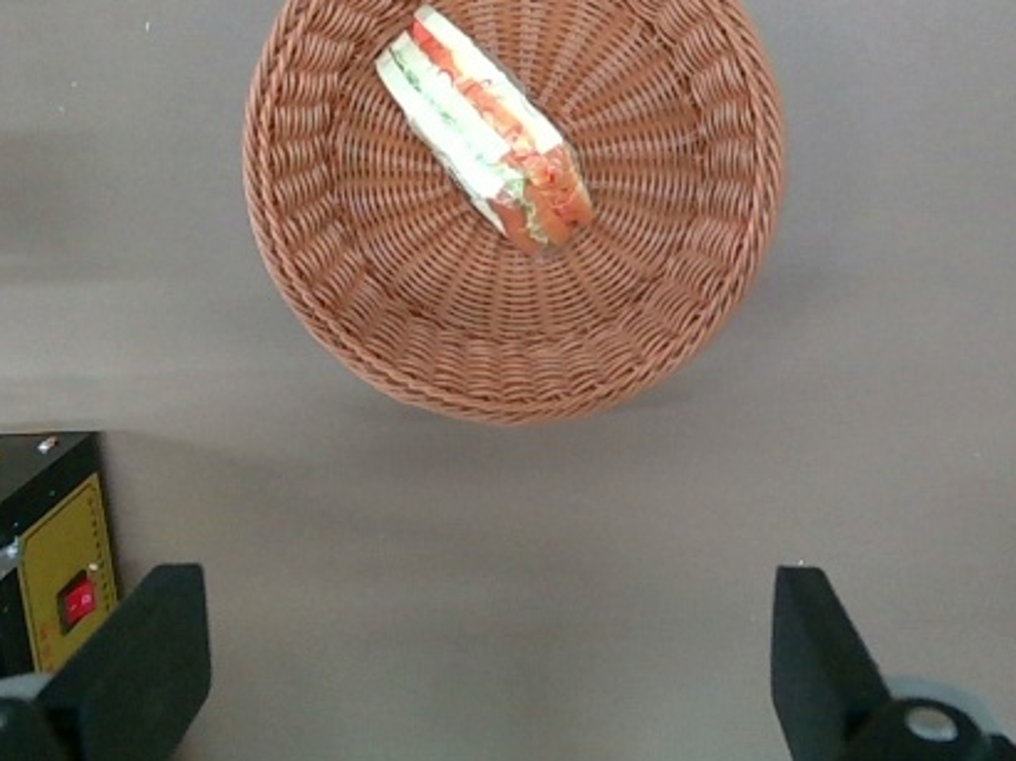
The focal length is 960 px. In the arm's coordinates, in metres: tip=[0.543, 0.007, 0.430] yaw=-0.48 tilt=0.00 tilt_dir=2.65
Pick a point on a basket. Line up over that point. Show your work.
Basket: at (692, 273)
Going straight down, the gripper lands at: (548, 246)
Gap right in the picture ≈ 0.084 m
Gap up in the picture ≈ -0.014 m
Picture right, in the arm's axes = (cos(yaw), sin(yaw)) = (cos(-0.48), sin(-0.48)) = (0.887, -0.462)
Picture up, in the arm's axes = (-sin(yaw), cos(yaw)) = (0.462, 0.887)
Move = gap right × picture right + gap up × picture up = 0.084 × (0.887, -0.462) + (-0.014) × (0.462, 0.887) = (0.068, -0.051) m
Target = tip + move = (0.543, 0.007) + (0.068, -0.051) = (0.611, -0.044) m
Length of the move = √(0.068² + (-0.051)²) = 0.085 m
Lined up before moving (within 0.02 m)? 0.085 ≥ 0.02, so no
